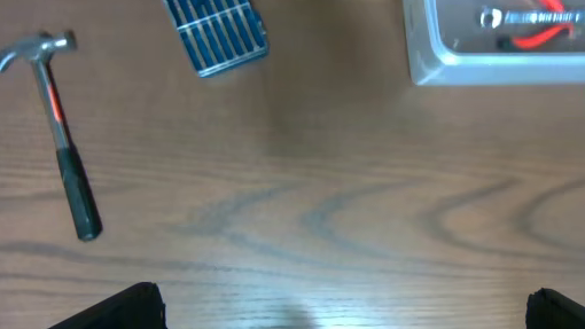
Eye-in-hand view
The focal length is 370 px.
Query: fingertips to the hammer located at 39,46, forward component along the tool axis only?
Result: about 10.4 in
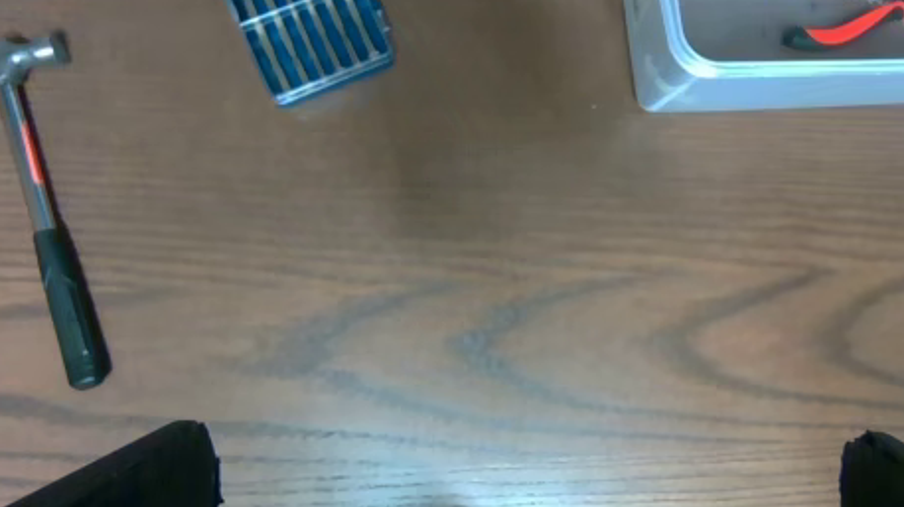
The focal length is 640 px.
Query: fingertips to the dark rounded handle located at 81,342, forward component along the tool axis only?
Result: about 7.4 in
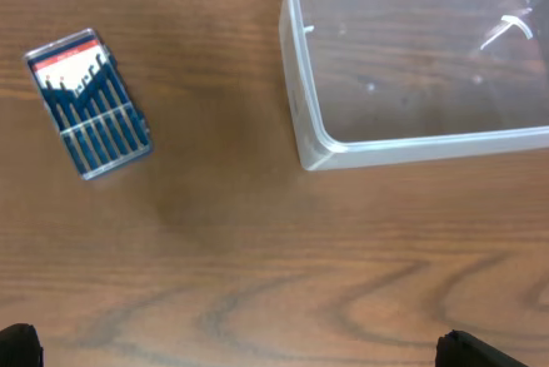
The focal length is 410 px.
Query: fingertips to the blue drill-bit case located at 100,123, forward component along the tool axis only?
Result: about 11.4 in
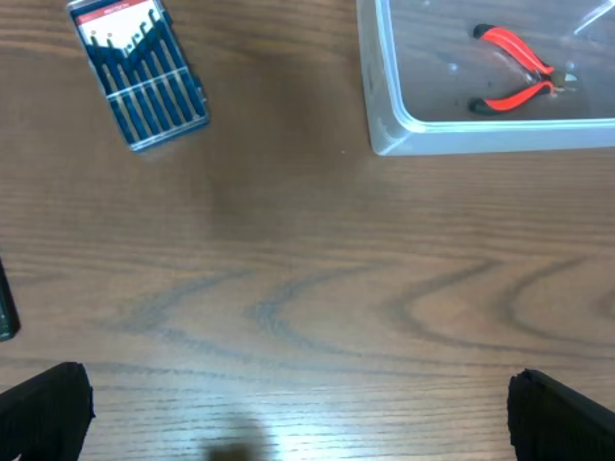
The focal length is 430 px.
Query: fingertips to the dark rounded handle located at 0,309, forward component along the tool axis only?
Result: about 7.4 in
